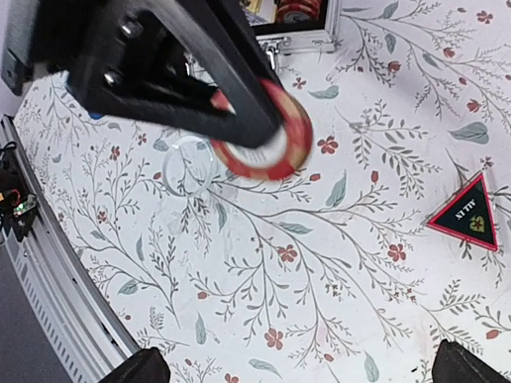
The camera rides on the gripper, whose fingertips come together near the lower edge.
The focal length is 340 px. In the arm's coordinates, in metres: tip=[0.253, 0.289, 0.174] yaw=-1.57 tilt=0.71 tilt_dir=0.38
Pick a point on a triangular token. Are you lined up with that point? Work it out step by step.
Triangular token: at (464, 218)
Going straight down, the gripper lands at: (364, 304)
Error right in the picture ≈ 0.081 m
Error up in the picture ≈ 0.061 m
Picture right, in the arm's axes = (cos(yaw), sin(yaw)) = (cos(-1.57), sin(-1.57)) = (0.001, -1.000)
Picture up, in the arm's axes = (-sin(yaw), cos(yaw)) = (1.000, 0.001)
Move = error right × picture right + error up × picture up = 0.081 × (0.001, -1.000) + 0.061 × (1.000, 0.001) = (0.061, -0.081) m
Goal = tip + move = (0.253, 0.289) + (0.061, -0.081) = (0.314, 0.208) m
Distance to move = √(0.061² + (-0.081)²) = 0.101 m
Lined up (within 0.02 m)? 0.101 ≥ 0.02, so no
